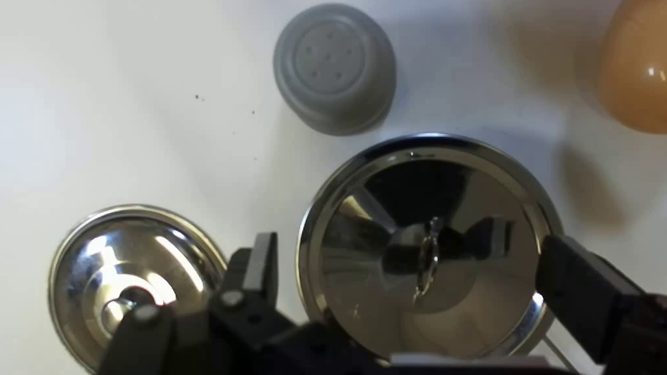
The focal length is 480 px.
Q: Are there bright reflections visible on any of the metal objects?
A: Bright highlights on the metal
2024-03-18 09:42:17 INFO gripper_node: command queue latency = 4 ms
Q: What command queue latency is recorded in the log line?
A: 4 ms
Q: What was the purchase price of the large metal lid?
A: The price of the lid cannot be determined from the photo.
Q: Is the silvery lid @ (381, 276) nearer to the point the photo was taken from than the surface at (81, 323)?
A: yep
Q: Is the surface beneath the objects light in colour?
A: Yes, the surface beneath the objects is whitish.
